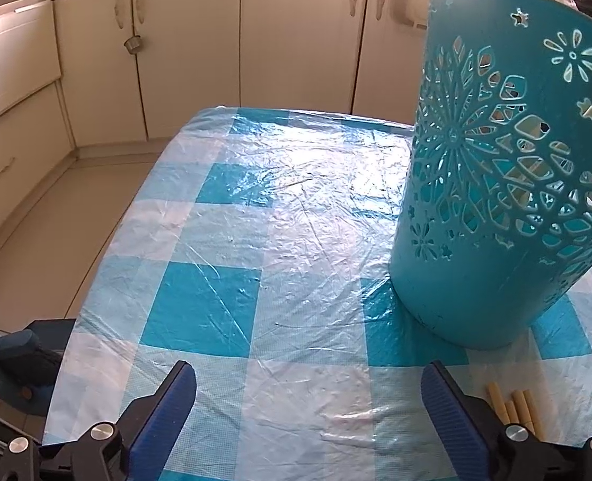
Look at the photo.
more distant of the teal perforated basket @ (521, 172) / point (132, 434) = the teal perforated basket @ (521, 172)
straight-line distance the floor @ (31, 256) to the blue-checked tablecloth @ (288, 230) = 994 mm
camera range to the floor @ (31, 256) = 768 mm
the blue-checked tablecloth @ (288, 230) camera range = 208 mm
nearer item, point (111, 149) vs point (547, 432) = point (547, 432)
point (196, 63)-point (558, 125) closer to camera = point (558, 125)
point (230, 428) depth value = 115 mm
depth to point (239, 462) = 104 mm
